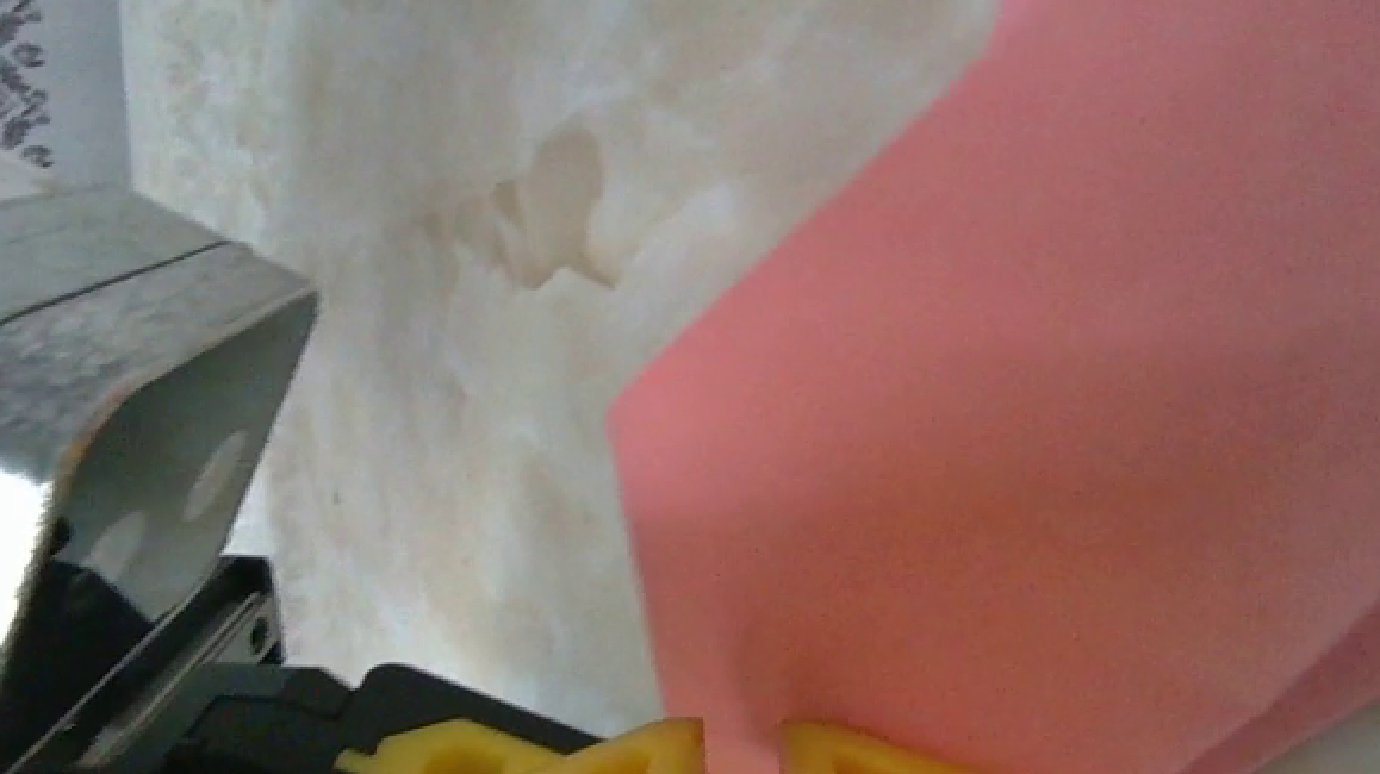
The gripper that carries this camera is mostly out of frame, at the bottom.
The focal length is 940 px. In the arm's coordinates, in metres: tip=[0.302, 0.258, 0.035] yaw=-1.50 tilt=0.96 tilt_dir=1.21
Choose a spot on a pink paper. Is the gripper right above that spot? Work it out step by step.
Pink paper: at (1076, 472)
Spot straight below the gripper: (905, 706)
Offset right in the picture ≈ 0.019 m
Offset up in the picture ≈ 0.030 m
Picture right, in the arm's axes = (cos(yaw), sin(yaw)) = (cos(-1.50), sin(-1.50)) = (0.071, -0.997)
Picture up, in the arm's axes = (-sin(yaw), cos(yaw)) = (0.997, 0.071)
Move = offset right × picture right + offset up × picture up = 0.019 × (0.071, -0.997) + 0.030 × (0.997, 0.071) = (0.031, -0.017) m
Goal = tip + move = (0.302, 0.258) + (0.031, -0.017) = (0.333, 0.241) m
Distance to move = √(0.031² + (-0.017)²) = 0.035 m
Lined up (within 0.02 m)? 0.035 ≥ 0.02, so no
